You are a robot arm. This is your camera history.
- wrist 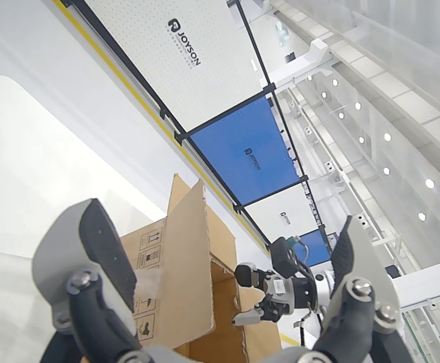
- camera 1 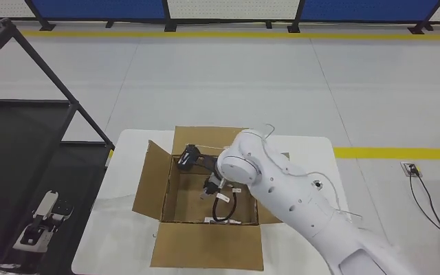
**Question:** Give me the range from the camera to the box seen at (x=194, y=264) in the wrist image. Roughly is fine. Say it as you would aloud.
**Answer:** thirty-one centimetres

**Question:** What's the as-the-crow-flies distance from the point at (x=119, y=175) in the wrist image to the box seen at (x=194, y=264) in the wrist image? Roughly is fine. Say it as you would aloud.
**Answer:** forty-two centimetres

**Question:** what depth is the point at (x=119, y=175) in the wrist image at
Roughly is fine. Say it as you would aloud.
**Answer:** sixty-four centimetres

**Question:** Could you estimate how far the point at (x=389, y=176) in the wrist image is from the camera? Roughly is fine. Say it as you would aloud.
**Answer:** seven hundred forty-one centimetres

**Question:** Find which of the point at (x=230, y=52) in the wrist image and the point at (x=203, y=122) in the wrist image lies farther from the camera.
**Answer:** the point at (x=203, y=122) in the wrist image

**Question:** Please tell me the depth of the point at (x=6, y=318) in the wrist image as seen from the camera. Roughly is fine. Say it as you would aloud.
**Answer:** thirty centimetres

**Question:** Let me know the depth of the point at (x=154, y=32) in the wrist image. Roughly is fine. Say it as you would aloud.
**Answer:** two hundred thirteen centimetres

